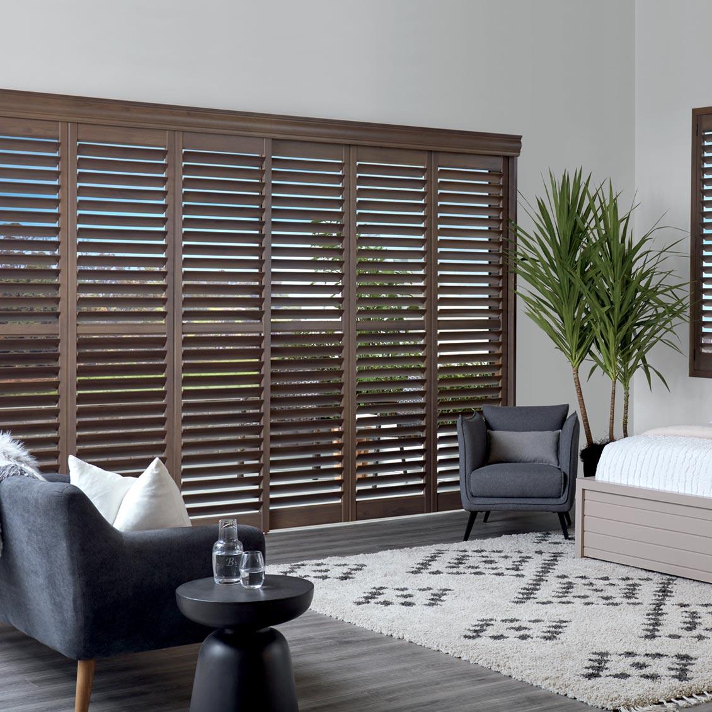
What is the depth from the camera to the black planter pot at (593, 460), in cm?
710.5
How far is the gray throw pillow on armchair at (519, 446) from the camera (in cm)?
639.5
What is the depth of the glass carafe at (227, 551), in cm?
343.8
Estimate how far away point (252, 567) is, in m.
3.404
